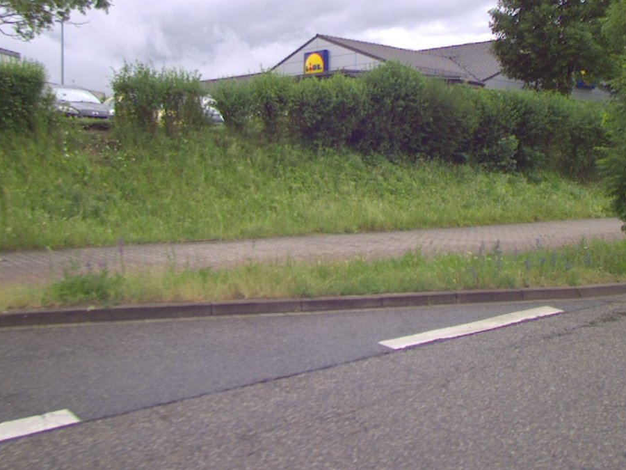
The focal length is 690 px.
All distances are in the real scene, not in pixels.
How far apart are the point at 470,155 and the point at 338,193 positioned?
817 centimetres

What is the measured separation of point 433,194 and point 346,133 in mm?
3095

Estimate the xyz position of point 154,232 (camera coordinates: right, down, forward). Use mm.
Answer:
(-2902, -65, 12678)

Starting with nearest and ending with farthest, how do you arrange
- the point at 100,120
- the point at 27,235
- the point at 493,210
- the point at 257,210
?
1. the point at 27,235
2. the point at 257,210
3. the point at 100,120
4. the point at 493,210

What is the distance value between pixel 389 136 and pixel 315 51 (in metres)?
21.3

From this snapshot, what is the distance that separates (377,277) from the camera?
8.53 m

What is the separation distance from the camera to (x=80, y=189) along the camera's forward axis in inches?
544

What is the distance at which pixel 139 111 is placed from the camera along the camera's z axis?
16552 mm

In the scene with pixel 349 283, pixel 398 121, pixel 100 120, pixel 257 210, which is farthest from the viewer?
pixel 398 121

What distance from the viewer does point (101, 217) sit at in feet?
43.6

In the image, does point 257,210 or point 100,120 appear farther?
point 100,120

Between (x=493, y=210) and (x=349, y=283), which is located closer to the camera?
(x=349, y=283)

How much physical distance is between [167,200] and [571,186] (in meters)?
16.2

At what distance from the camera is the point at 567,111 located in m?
26.0

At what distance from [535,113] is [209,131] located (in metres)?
12.9

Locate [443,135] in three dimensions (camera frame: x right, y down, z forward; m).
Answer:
(4.28, -3.14, 22.40)

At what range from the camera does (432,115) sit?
70.6 feet

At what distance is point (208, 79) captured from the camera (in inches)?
667

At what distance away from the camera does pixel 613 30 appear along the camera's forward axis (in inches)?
446

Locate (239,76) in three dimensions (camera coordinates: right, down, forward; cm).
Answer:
(-195, -406, 1817)

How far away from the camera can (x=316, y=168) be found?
60.6 feet

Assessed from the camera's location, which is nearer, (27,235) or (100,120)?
(27,235)

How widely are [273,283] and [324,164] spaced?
11.1m
